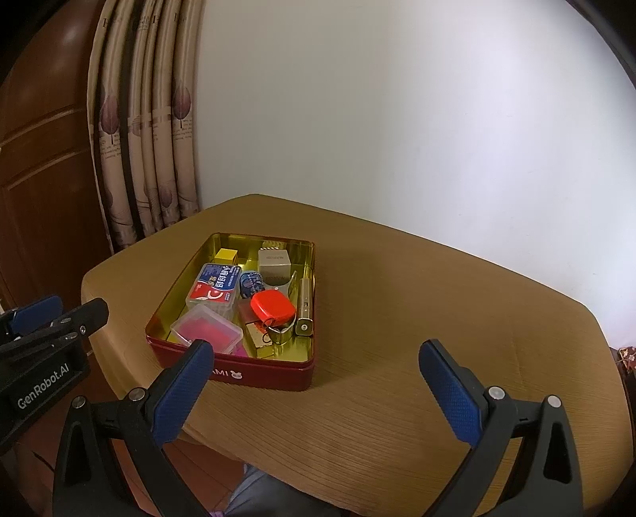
Query: quick q: point (268, 330) under 70 centimetres from the cam?
Result: Yep.
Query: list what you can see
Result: A tan table with an open tin of small items, a patterned curtain, a brown door, a pale wall and the gripper's fingers.
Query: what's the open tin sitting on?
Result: the tan table
Query: In this image, is the red round case near (273, 304) over 20 centimetres away from the camera?
Result: Yep.
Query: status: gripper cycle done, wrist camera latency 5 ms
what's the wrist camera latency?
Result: The wrist camera latency is 5 ms.
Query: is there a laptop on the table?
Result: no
Query: distance camera point (414, 295)
Give it in centimetres. Spell it out.
Result: Forty-one centimetres.
Query: What distance is the red tin near (262, 372) from the camera at, in centimetres? Spell it out.
Result: Twenty-two centimetres.
